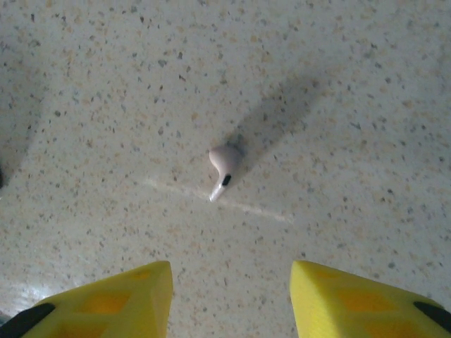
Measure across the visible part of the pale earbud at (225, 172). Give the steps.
Actual span ≈ 2.2 cm
Opposite edges: (225, 146), (225, 189)
Span in pixels = 189 - 146 = 43 px
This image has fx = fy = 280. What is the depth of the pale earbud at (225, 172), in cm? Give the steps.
Distance from the camera = focal length × actual span / span in pixels = 280 × 2.2 / 43 = 14.3 cm
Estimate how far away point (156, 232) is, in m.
0.17
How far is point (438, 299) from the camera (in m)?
0.15
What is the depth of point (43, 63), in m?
0.15
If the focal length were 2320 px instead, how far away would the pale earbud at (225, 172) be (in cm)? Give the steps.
Distance from the camera = focal length × actual span / span in pixels = 2320 × 2.2 / 43 = 118.7 cm
